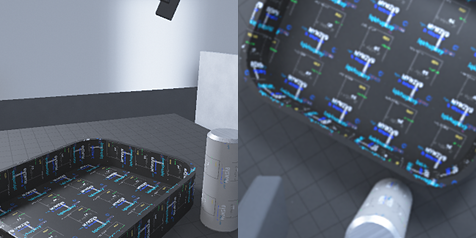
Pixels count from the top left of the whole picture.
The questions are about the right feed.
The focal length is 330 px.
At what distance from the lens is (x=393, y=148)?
41.6 centimetres

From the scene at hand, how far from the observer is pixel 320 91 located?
0.432m

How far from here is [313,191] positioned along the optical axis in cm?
45.1

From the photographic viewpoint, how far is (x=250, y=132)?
465 mm

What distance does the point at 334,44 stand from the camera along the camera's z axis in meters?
0.422

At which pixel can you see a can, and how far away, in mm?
(380,226), 293 mm

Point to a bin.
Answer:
(397, 44)

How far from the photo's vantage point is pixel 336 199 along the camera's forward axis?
1.457 feet
